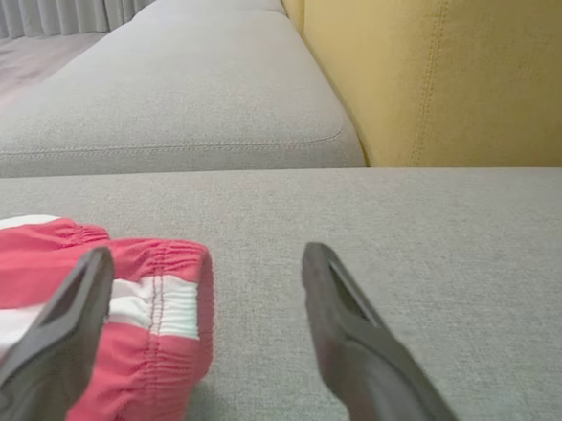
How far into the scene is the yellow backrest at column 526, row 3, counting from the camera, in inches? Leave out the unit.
19.0
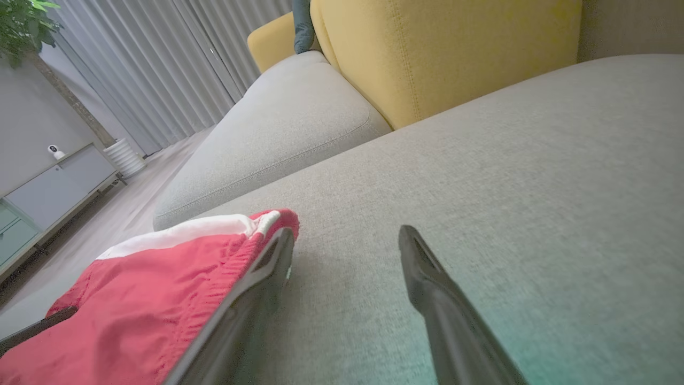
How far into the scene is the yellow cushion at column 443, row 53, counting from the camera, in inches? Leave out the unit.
15.1
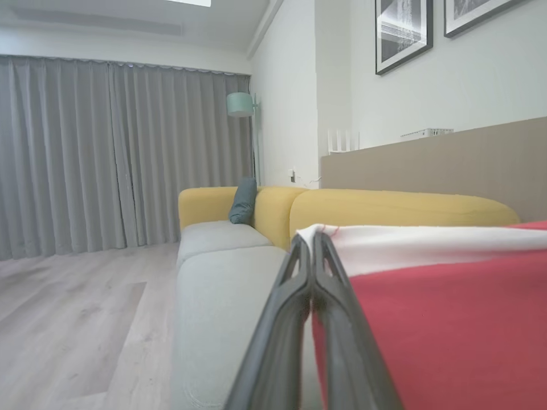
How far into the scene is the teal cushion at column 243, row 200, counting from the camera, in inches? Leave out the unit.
98.8
